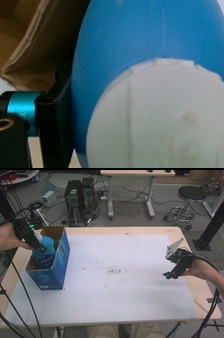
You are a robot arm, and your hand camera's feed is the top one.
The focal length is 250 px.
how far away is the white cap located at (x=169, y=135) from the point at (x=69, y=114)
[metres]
Looks like 0.046 m.
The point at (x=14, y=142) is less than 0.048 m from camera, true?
no
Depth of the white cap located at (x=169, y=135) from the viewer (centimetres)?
5.4 cm, roughly.
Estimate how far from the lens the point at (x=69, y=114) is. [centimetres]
9.0 cm.
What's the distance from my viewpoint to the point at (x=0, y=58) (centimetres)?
I'd say 17.9 cm.
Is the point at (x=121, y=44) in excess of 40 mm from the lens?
yes
